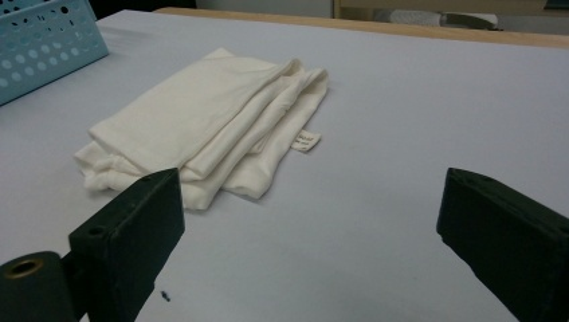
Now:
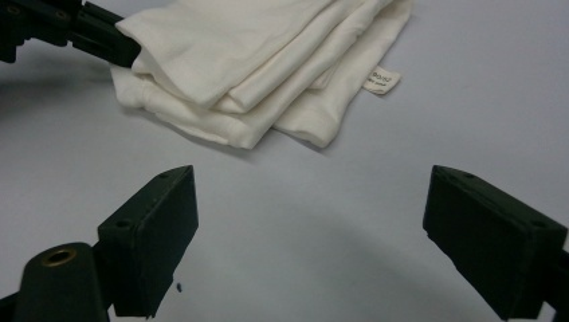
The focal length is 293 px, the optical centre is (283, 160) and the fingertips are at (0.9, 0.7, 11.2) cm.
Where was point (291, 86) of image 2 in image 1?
[235, 153]
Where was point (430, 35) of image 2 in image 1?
[344, 103]
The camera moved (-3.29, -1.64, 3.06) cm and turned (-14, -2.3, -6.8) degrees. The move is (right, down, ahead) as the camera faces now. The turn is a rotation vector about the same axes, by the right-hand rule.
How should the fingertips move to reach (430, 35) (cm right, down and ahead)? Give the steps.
In image 1: (344, 103)
Lens distortion: small
With the camera's turn undone = (344, 103) rotated by (14, 2.3, 6.8) degrees = (373, 32)
Disparity in x = 373 - 430 = -57 px
Pixels from centre = 373 - 283 = 90 px
Depth = (focal length × move right - pixels from centre × move ahead) / disparity = (293 × (-3.29) - 90 × 3.06) / (-57) = (-963.97 - 275.4) / (-57) = -1239.37 / (-57) = 21.7 cm
Right of the camera = (x - centre x) × depth / focal length = (430 - 283) × 21.7 / 293 = 10.9 cm
Down from the camera = (y - centre y) × depth / focal length = (35 - 160) × 21.7 / 293 = -9.3 cm
Offset = (right, down, depth) - fingertips = (10.9, -9.3, 21.7) - (0.9, 0.7, 11.2) = (10.0, -10.0, 10.5) cm
If I closed now, would that point be between the fingertips? no
